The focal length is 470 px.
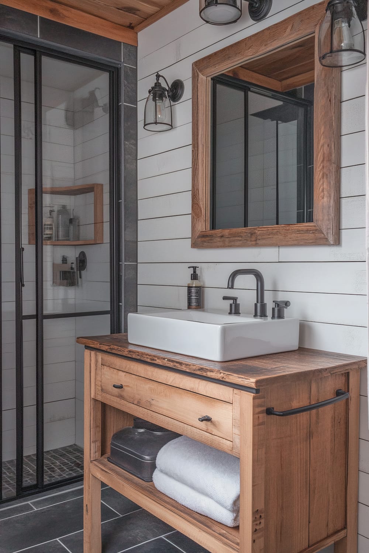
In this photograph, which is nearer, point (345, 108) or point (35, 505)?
point (345, 108)

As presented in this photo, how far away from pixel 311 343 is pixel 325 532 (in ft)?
1.87

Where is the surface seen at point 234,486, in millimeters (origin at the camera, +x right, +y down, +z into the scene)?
(133, 563, 1258)

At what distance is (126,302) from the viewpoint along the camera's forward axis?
247cm

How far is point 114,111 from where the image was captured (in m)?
2.47

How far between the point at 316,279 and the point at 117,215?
1246mm

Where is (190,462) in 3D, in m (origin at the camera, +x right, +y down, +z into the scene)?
(0.02, 0.56, 1.42)

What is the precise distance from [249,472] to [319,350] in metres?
0.57

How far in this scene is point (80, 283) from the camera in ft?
7.79

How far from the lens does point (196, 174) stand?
205 cm

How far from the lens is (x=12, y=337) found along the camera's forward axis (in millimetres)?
2188

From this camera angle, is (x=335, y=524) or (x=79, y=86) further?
(x=79, y=86)

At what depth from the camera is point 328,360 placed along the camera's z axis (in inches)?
54.4

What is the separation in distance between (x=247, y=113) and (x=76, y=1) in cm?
103

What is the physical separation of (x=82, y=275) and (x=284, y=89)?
130 centimetres

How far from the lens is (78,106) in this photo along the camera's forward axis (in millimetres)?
2355

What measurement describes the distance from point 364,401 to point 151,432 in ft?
2.59

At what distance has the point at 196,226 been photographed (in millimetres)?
2055

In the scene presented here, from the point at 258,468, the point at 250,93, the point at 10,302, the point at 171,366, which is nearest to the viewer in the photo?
the point at 258,468

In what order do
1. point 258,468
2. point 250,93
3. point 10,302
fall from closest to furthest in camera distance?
point 258,468 → point 250,93 → point 10,302

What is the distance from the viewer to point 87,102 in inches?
94.0

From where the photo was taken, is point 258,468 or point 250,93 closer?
point 258,468

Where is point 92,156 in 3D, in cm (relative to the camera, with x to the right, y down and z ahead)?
(-47, -61, 241)
